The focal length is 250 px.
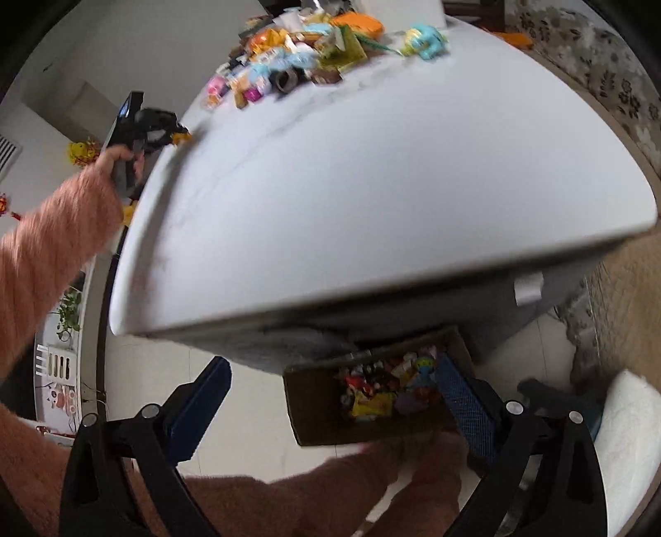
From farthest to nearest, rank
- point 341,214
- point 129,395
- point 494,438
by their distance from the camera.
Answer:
point 129,395 → point 341,214 → point 494,438

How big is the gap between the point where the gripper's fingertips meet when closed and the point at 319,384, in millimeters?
569

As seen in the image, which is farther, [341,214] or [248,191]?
[248,191]

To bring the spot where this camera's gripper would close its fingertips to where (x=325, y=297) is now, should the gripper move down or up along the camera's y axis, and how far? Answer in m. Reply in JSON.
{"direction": "up", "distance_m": 0.029}

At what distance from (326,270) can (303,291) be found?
0.023m

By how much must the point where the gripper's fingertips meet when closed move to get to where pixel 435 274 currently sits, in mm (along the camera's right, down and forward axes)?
(66, -44, 31)

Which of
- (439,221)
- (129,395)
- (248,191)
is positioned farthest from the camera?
(129,395)

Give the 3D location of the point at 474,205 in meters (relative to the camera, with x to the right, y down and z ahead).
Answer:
(0.104, -0.060, 0.160)

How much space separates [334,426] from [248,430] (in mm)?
552

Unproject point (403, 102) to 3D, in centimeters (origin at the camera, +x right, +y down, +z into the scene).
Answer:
(7.7, -20.5, 22.0)

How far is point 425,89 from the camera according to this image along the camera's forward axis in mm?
218

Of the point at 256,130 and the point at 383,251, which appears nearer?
the point at 383,251

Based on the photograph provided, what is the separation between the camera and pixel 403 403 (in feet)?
2.129

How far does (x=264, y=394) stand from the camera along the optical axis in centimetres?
97.9

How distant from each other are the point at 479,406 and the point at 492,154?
20.1cm

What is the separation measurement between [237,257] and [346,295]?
11.4cm

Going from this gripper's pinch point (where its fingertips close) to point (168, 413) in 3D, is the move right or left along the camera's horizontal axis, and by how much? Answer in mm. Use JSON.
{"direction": "left", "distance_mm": 58}

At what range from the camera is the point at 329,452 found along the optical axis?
32.17 inches

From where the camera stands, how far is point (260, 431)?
3.060ft

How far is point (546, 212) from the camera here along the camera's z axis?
13.6cm

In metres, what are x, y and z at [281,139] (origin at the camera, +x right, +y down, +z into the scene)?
(-0.063, -0.179, 0.267)

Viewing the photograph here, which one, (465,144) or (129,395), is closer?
(465,144)

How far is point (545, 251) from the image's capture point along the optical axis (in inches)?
5.26

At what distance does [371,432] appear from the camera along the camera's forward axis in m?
0.551

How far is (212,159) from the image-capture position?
1.051 feet

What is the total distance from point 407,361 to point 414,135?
0.610 metres

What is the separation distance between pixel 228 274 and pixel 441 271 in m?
0.182
